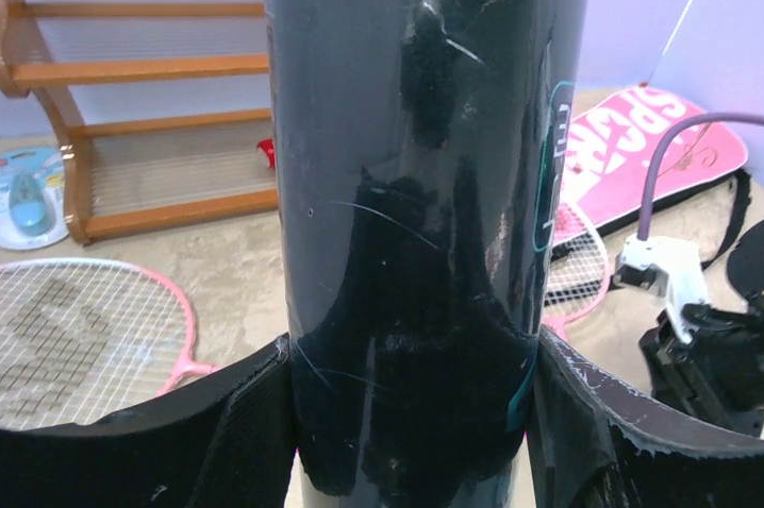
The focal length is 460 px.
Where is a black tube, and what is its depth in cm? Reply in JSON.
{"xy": [424, 83], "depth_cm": 7.3}
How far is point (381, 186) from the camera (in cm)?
7.9
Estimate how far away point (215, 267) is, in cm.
46.1
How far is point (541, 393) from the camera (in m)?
0.119
